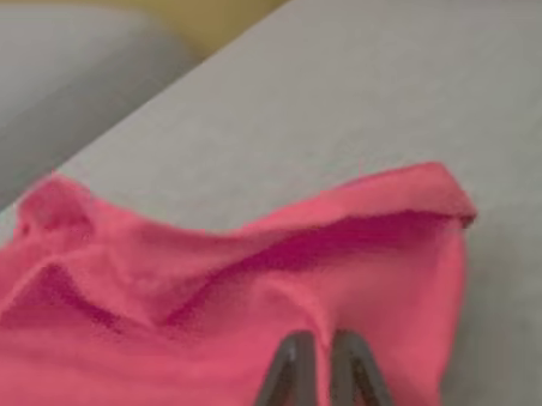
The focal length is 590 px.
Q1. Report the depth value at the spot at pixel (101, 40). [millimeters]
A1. 530mm

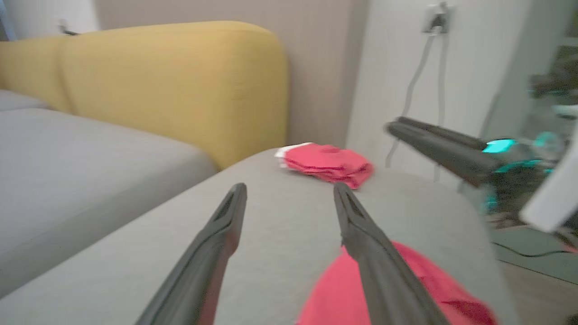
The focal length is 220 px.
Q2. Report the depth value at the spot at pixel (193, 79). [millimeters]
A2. 638mm

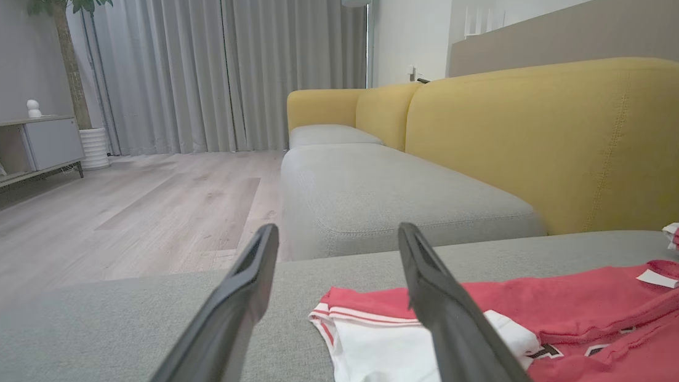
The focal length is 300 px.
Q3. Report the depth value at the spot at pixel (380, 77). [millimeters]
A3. 2998mm

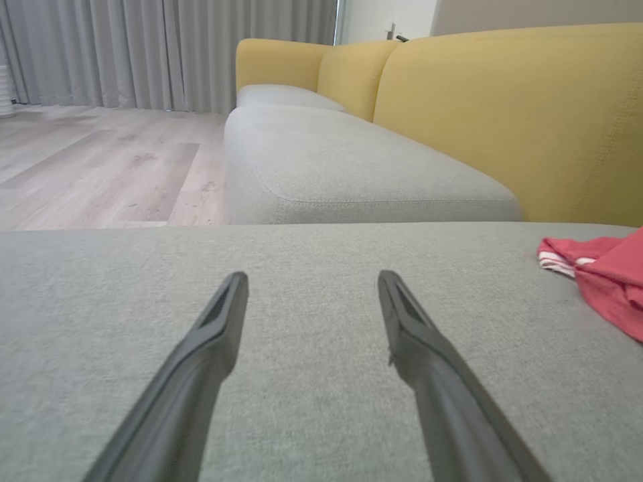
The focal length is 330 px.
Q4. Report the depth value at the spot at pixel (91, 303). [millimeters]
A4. 203mm

